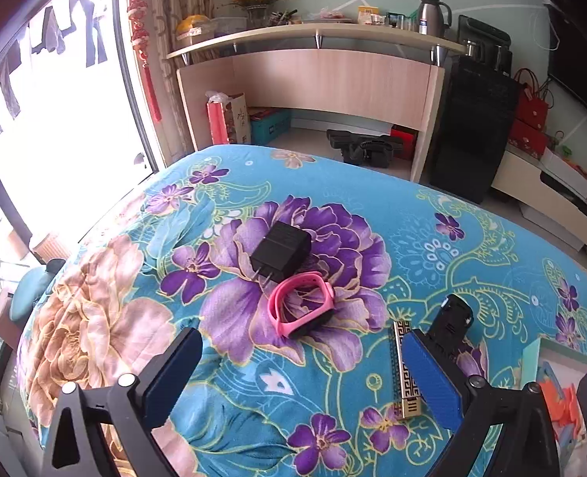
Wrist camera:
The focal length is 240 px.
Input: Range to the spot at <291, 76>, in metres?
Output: 1.199 metres.
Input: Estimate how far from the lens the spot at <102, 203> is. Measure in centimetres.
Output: 125.4 centimetres.
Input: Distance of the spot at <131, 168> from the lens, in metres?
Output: 1.403 metres.
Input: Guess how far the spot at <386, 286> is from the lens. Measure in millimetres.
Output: 215 millimetres.
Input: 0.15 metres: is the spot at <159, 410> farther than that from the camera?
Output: No.
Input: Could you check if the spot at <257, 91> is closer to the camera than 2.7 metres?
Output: Yes.
